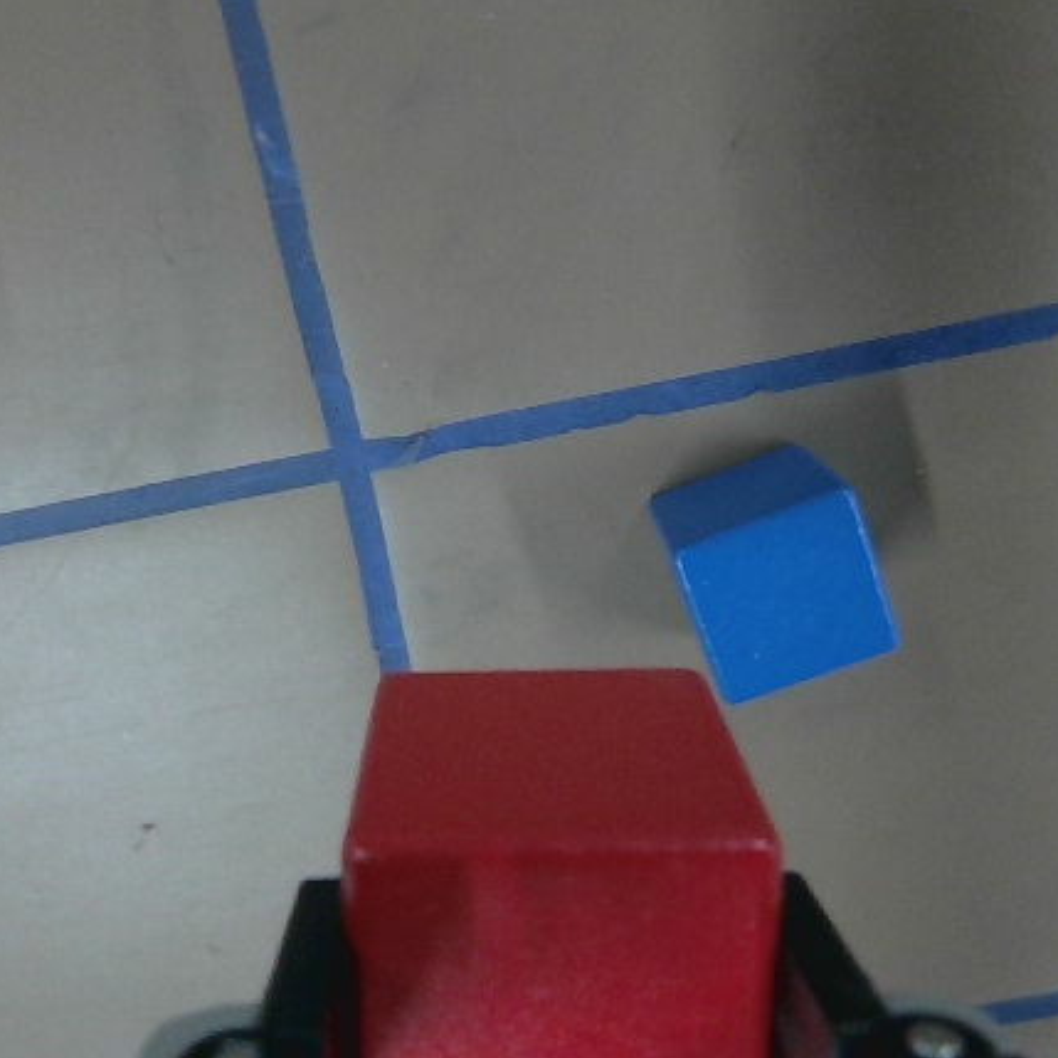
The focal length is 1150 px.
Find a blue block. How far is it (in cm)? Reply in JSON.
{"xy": [768, 538], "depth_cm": 29.7}
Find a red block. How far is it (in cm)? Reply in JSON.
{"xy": [565, 857], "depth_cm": 13.1}
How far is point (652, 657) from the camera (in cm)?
36.1
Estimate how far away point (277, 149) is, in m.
0.316
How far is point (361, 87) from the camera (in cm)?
31.2
